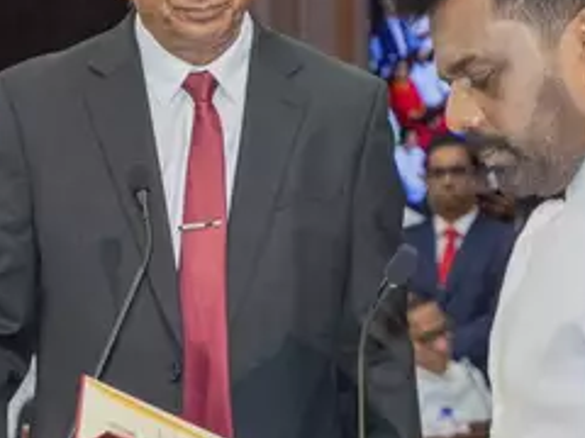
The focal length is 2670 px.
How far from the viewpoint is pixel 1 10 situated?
9648mm

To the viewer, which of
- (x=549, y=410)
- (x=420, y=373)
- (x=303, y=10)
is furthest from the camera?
(x=303, y=10)

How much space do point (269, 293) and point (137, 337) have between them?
0.52 ft

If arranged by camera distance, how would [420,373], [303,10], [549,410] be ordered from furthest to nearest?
[303,10] > [420,373] > [549,410]

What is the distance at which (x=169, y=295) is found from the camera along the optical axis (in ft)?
9.83

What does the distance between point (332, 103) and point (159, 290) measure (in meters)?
0.31

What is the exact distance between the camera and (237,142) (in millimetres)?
3083

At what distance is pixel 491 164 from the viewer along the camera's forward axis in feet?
7.61

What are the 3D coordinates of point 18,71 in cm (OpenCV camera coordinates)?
(-32, -17, 314)

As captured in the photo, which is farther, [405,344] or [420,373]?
[420,373]

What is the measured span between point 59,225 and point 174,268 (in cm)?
14

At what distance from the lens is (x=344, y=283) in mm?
3065

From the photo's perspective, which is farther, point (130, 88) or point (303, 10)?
point (303, 10)

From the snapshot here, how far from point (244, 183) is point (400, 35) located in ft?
18.1

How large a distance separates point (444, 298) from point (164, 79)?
13.5 ft

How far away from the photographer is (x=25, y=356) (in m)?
3.08

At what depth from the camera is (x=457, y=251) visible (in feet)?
23.8

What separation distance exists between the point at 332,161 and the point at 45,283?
14.1 inches

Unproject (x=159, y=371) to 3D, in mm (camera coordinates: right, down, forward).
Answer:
(-148, 170, 2984)

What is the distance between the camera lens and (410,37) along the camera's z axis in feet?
27.8

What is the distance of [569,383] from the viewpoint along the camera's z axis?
223 cm

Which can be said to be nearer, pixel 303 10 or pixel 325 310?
pixel 325 310

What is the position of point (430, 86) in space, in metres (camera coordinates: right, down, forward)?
(0.43, -0.41, 8.33)
